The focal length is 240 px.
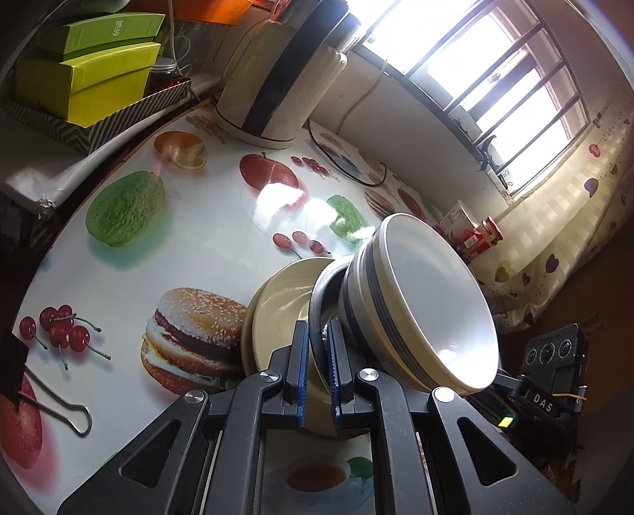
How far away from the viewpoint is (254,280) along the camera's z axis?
0.20 metres

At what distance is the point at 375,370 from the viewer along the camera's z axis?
0.08 m

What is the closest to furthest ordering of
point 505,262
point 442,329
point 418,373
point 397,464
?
point 397,464 → point 418,373 → point 442,329 → point 505,262

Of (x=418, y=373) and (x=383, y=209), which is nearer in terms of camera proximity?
(x=418, y=373)

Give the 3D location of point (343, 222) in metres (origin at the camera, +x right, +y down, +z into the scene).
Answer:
(0.038, -0.059, 0.325)

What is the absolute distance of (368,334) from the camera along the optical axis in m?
0.10

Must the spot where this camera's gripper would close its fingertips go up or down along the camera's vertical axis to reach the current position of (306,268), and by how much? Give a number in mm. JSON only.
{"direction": "up", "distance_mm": 33}

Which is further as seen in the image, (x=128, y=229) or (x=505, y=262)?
(x=505, y=262)

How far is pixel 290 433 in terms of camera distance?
0.15 m

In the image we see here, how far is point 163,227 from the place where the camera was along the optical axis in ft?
0.58

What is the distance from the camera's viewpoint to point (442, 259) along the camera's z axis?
15.2 centimetres

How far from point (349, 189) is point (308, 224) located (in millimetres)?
150

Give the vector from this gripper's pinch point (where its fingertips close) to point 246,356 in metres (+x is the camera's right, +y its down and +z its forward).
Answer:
(-0.044, 0.024, 0.014)

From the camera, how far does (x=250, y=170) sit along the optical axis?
0.908 feet

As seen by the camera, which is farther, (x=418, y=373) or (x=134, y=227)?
(x=134, y=227)

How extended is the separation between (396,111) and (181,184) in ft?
1.71

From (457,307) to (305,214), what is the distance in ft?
0.66

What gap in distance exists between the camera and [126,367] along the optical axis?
0.369 ft

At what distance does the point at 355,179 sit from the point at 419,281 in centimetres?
32.5

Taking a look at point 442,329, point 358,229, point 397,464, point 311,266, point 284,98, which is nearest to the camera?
point 397,464

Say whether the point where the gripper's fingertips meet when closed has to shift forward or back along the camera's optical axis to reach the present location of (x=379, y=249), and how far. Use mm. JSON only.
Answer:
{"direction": "back", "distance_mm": 26}

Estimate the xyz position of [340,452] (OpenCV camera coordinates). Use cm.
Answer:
(2.1, 15.5, 15.7)

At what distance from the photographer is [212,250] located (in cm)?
19.5

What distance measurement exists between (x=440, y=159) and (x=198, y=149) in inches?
23.78

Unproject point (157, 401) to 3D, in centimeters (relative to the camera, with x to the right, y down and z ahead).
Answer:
(-10.1, 8.7, 11.4)

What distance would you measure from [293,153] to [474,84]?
522 mm

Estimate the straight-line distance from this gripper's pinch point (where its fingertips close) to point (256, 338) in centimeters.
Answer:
4.2
